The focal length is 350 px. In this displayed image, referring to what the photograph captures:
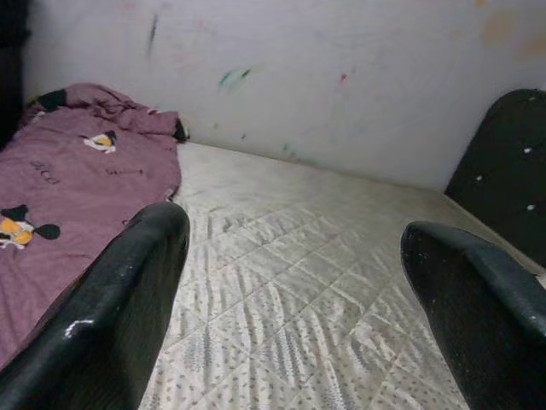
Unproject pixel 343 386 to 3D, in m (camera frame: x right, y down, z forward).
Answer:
(0.113, 0.300, 0.562)

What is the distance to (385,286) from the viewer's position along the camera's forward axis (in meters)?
0.85

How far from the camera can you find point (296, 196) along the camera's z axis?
3.901ft

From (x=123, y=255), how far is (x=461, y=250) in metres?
0.07

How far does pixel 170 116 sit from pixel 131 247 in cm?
125.9

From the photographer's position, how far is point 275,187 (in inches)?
47.43

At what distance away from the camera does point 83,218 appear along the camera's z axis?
728 millimetres

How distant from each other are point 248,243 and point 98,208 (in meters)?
0.35

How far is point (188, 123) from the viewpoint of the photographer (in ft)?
4.47

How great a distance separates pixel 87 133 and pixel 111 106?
7.89 inches

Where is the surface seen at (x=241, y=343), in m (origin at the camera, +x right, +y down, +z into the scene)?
(-0.056, 0.238, 0.585)

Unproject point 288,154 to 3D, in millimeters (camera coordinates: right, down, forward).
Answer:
(62, -210, 1494)

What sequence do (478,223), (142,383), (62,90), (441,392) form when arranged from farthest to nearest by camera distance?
(478,223)
(62,90)
(441,392)
(142,383)

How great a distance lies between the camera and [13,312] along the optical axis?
0.49 metres

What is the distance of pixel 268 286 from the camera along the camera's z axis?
2.407 feet

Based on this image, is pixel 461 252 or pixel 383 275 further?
pixel 383 275

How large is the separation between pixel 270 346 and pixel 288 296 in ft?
0.46

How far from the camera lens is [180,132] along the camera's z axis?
4.242ft

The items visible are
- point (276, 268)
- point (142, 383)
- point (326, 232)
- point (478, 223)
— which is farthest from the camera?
point (478, 223)

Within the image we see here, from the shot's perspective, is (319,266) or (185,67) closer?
(319,266)

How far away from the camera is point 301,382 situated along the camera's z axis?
550 mm

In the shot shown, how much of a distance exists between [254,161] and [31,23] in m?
0.86
